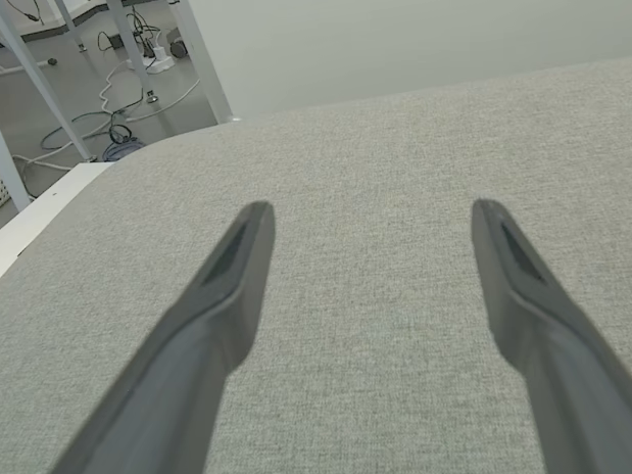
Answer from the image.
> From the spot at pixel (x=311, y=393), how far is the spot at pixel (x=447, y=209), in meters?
roughly 0.127 m
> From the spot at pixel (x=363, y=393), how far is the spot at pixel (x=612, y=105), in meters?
roughly 0.259 m
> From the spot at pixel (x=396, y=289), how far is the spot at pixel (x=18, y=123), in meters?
roughly 1.999 m
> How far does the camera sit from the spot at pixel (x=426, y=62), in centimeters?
It's about 64.6 cm away.
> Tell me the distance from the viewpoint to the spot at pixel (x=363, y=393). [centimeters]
Approximately 21.8 cm.
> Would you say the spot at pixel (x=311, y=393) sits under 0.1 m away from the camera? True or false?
false
